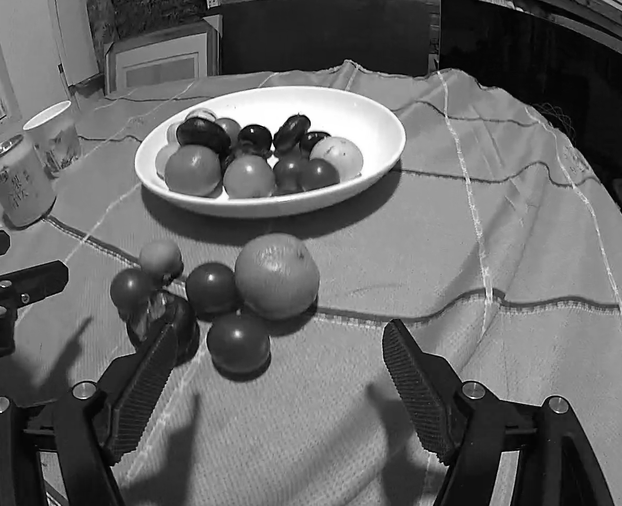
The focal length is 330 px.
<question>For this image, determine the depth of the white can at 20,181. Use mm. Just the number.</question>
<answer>224</answer>
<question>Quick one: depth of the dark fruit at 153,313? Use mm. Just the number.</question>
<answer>158</answer>
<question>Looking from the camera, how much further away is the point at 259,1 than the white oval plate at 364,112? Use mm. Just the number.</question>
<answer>657</answer>
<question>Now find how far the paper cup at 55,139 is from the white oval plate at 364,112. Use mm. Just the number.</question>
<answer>372</answer>
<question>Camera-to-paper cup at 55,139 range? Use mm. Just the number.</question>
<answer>287</answer>
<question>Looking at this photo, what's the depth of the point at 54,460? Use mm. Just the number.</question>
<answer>109</answer>
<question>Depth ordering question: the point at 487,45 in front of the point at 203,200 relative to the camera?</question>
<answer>no</answer>
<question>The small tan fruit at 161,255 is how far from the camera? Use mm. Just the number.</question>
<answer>192</answer>
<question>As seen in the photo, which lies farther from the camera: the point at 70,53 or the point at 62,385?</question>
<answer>point at 70,53</answer>
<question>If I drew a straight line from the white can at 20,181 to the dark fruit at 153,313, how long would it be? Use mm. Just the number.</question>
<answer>239</answer>
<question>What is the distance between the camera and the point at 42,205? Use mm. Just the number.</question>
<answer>259</answer>
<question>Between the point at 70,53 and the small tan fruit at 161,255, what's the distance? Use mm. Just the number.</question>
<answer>1592</answer>
